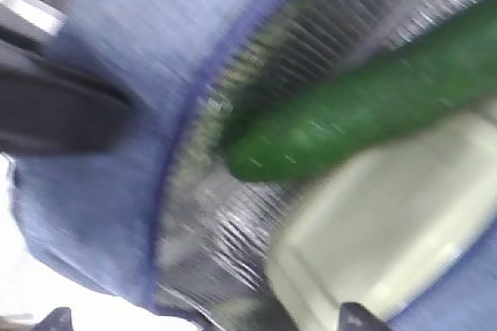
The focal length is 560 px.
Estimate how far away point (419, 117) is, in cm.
23.8
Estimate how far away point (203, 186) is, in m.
0.319
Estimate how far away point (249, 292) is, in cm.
32.7
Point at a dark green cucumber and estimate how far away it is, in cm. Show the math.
Position in the image: (470, 56)
Edge pixels: (391, 53), (427, 123)
Apparent span = sqrt((427 - 391)^2 + (123 - 53)^2) = 79 px
Real span: about 3.3 cm
Depth = focal length * real span / apparent span = 560 * 3.3 / 79 = 23.4 cm
